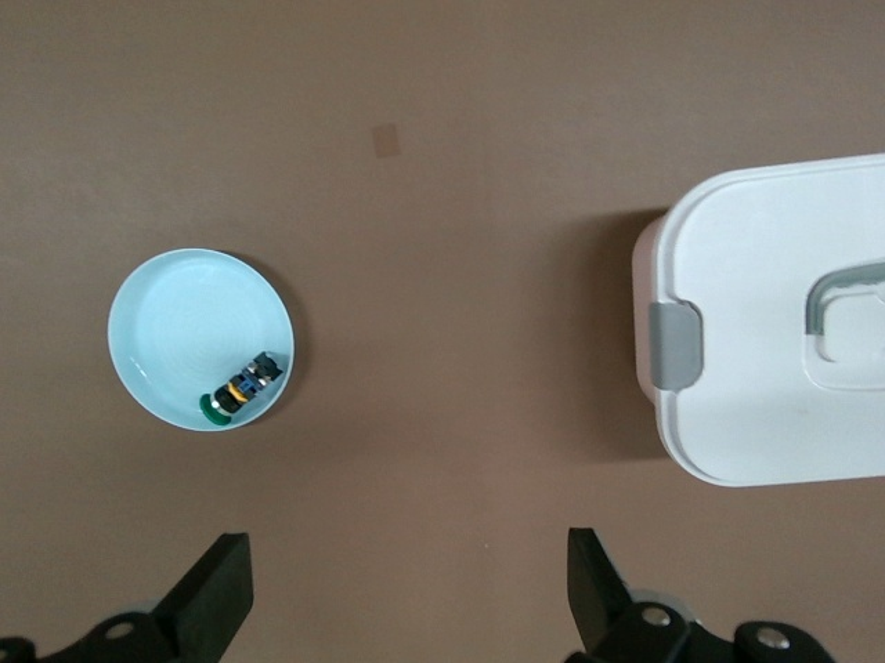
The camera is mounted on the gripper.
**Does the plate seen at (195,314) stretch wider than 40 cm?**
no

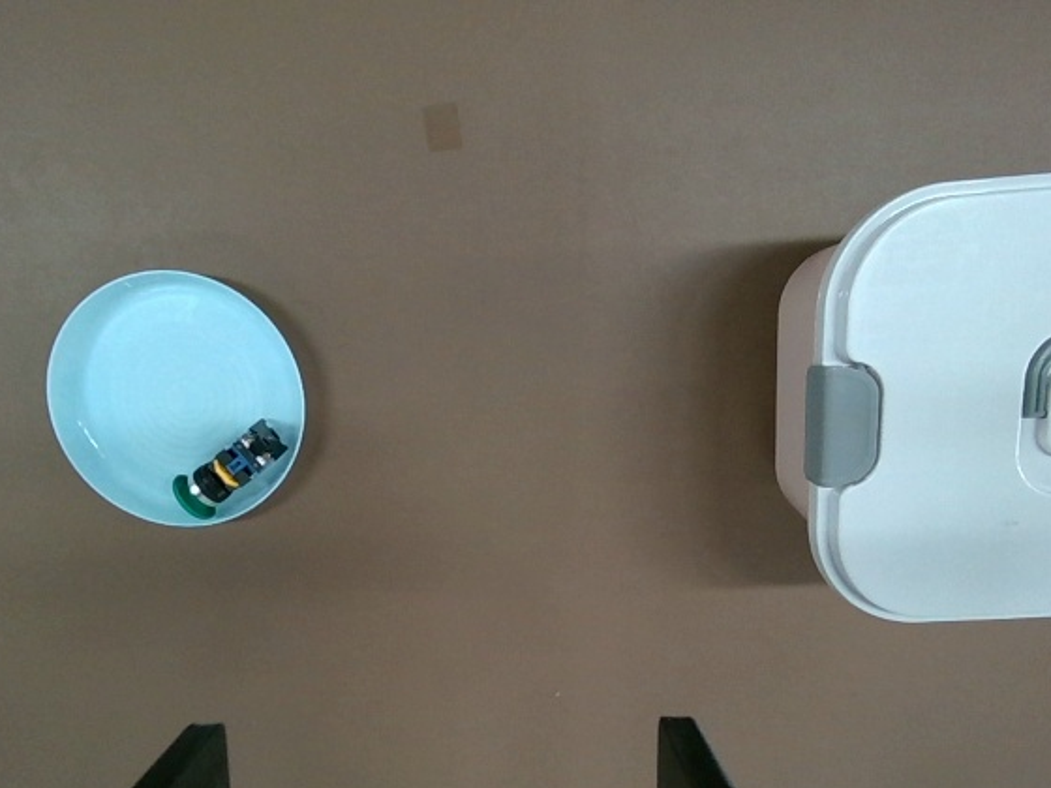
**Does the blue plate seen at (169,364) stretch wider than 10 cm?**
yes

